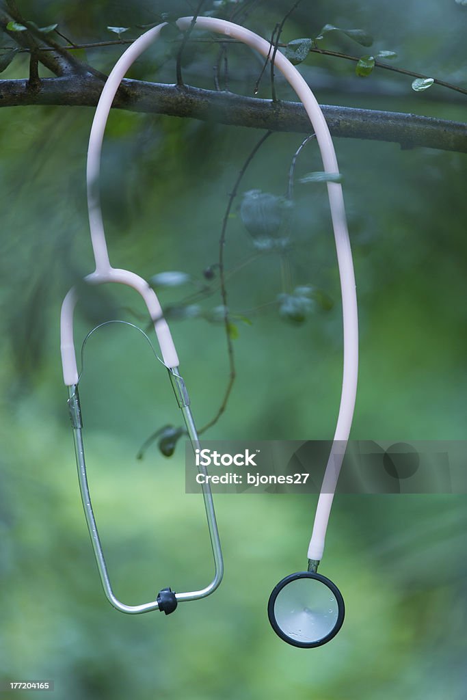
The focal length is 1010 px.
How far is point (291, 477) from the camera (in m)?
0.727
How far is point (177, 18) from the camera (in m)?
0.594
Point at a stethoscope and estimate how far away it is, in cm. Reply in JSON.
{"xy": [301, 590], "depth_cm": 60.3}
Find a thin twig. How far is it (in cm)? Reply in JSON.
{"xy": [222, 282], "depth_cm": 58.1}
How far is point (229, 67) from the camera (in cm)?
75.9
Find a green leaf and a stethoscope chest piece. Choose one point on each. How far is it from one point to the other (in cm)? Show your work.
Green leaf: pixel (348, 33), depth ≈ 60.0 cm
Stethoscope chest piece: pixel (305, 610), depth ≈ 60.1 cm
Gap in the image plane ≈ 34.2 cm
Depth gap = 60.1 − 60.0 = 0.1 cm
Distance = √(gap in the image plane² + depth gap²) = √(34.2² + 0.1²) = 34.2 cm
